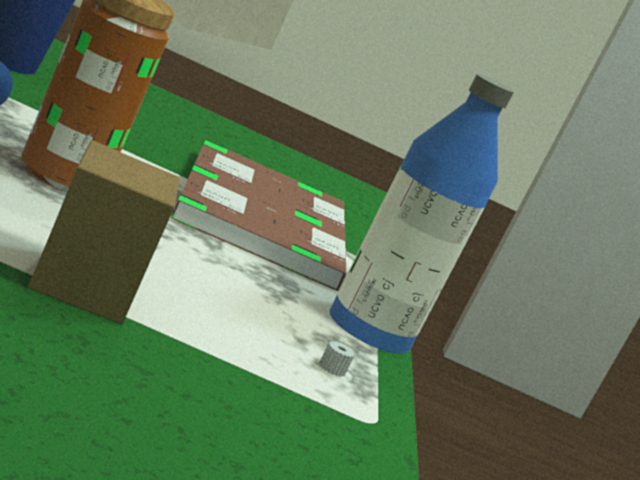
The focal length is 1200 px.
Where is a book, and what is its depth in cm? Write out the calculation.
Position in the image: (265, 215)
Opposite edges: (188, 179), (345, 248)
Apparent size = sqrt((345 - 188)^2 + (248 - 179)^2) = 171 px
Real size ≈ 14.5 cm
Depth = focal length * real size / apparent size = 1200 * 14.5 / 171 = 101.8 cm
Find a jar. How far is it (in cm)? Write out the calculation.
Position in the image: (96, 84)
Opposite edges: (54, 72), (139, 106)
Apparent size = sqrt((139 - 54)^2 + (106 - 72)^2) = 92 px
Real size ≈ 6.6 cm
Depth = focal length * real size / apparent size = 1200 * 6.6 / 92 = 86.1 cm
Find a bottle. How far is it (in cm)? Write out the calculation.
Position in the image: (423, 223)
Opposite edges: (364, 342), (495, 80)
Apparent size = sqrt((495 - 364)^2 + (342 - 80)^2) = 293 px
Real size ≈ 21.3 cm
Depth = focal length * real size / apparent size = 1200 * 21.3 / 293 = 87.2 cm
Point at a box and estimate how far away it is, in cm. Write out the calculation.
Position in the image: (106, 232)
Opposite edges: (76, 306), (137, 159)
Apparent size = sqrt((137 - 76)^2 + (306 - 159)^2) = 159 px
Real size ≈ 10.0 cm
Depth = focal length * real size / apparent size = 1200 * 10.0 / 159 = 75.5 cm
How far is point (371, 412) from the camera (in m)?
0.78
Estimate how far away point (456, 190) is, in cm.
85.3
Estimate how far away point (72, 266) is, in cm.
71.8
